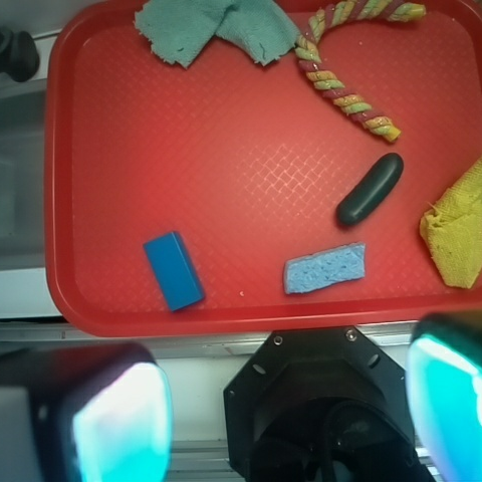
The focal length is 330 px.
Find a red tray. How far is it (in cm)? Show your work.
Pixel: (237, 201)
Edge pixels: (286, 55), (286, 327)
Apparent size = 327 - 55 = 272 px
Physical size ≈ 23.0 cm
Distance from the camera = focal length * physical size / apparent size = 330 * 23.0 / 272 = 27.9 cm
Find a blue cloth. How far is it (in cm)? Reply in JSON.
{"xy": [213, 25], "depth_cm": 27.3}
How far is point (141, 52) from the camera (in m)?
0.276
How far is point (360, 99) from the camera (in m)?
0.269
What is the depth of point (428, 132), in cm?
28.4
